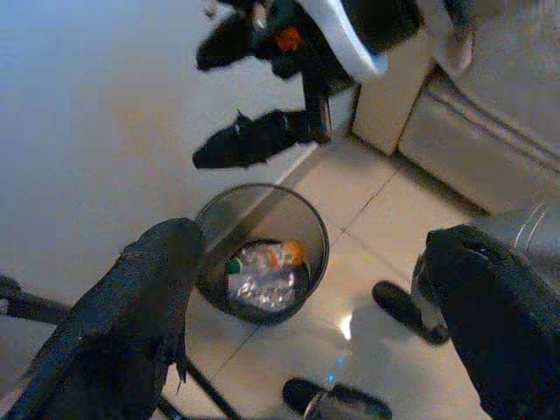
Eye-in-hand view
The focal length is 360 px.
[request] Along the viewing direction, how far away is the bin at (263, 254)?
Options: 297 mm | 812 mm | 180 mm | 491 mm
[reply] 812 mm
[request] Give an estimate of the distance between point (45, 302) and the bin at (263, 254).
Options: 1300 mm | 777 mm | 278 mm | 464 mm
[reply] 464 mm
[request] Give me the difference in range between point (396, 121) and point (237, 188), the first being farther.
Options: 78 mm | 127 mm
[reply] 127 mm
